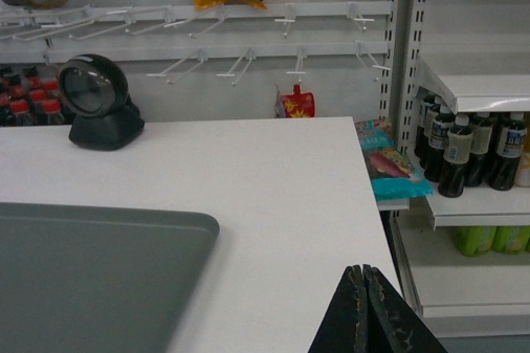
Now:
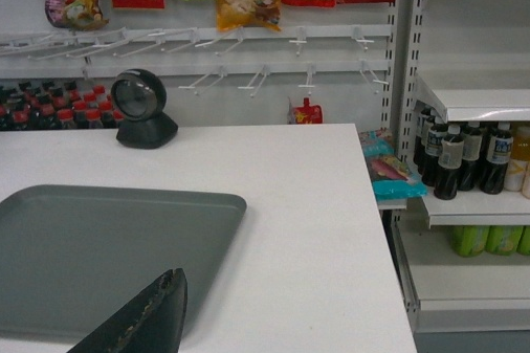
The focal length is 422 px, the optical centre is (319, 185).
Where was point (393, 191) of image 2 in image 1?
[394, 190]
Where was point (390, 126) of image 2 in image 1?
[389, 115]
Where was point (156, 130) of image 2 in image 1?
[116, 128]
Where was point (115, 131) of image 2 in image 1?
[69, 129]
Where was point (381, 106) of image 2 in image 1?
[380, 93]
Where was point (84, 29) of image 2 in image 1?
[41, 7]
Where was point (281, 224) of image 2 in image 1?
[262, 252]
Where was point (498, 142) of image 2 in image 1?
[510, 134]
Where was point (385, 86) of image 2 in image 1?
[385, 71]
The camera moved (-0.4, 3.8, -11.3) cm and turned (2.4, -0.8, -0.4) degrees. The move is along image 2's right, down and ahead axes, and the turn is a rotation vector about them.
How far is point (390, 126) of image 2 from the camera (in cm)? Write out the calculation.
Match in image 1: (389, 115)
Lens distortion: small
Without the rotation = (389, 115) rotated by (-2.4, 0.8, 0.4) degrees = (395, 133)
Shift in y = 133 − 126 = 7 px, too small to triangulate
Depth ≈ 132.4 cm
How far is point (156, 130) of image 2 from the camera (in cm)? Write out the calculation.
Match in image 1: (116, 128)
Lens distortion: small
Without the rotation = (116, 128) rotated by (-2.4, 0.8, 0.4) degrees = (124, 145)
Shift in x = 124 − 156 = -32 px
Pixels from centre = 124 − 319 = -195 px
Depth = (focal length × move right − pixels from centre × move ahead) / shift = (422 × (-0.4) − (-195) × (-11.3)) / (-32) = (-168.8 − 2203.5) / (-32) = -2372.3 / (-32) = 74.1 cm
